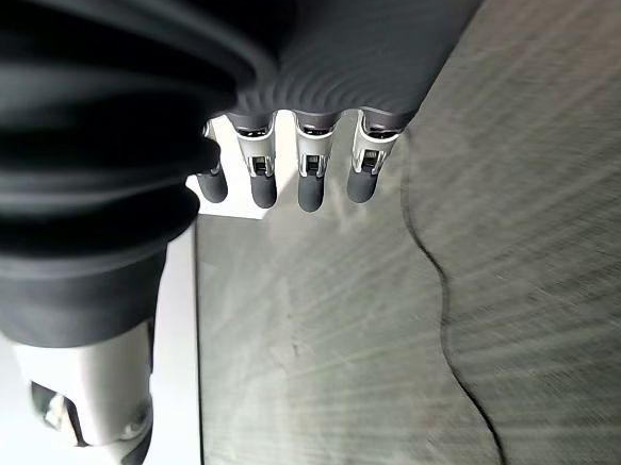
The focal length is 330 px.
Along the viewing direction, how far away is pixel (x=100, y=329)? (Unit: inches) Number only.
7.3
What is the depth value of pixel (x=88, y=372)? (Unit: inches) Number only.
8.6
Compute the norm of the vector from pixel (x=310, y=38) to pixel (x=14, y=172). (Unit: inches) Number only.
2.7
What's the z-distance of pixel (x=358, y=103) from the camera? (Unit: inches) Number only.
3.1
